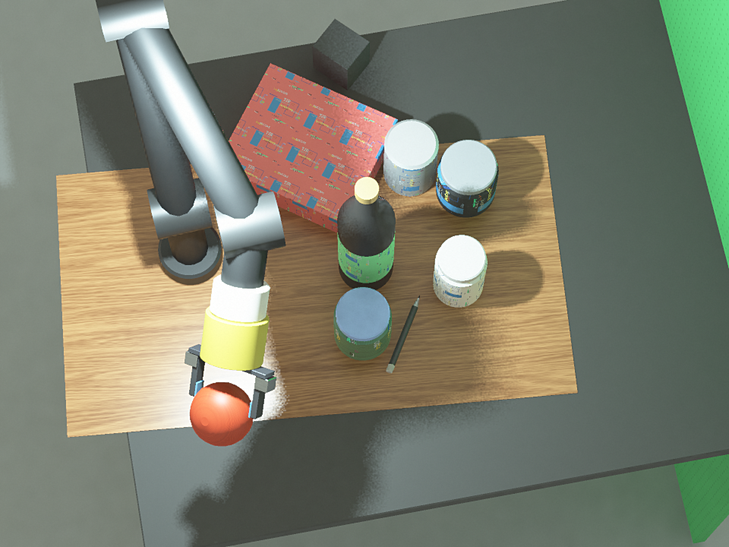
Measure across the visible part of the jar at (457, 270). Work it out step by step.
Physical span ≈ 6.8 cm
Edge pixels: (435, 266), (485, 276)
Span in the image = √((485 − 435)² + (276 − 266)²) = 51 px
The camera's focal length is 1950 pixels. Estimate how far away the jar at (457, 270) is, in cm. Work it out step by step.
Depth = focal length × physical span ÷ span in the image = 1950 × 6.8 ÷ 51 = 260.0 cm
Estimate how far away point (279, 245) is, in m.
2.29
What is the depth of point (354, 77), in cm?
279.0
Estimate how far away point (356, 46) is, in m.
2.74
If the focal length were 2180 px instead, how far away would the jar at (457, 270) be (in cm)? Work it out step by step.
Depth = focal length × physical span ÷ span in the image = 2180 × 6.8 ÷ 51 = 290.7 cm
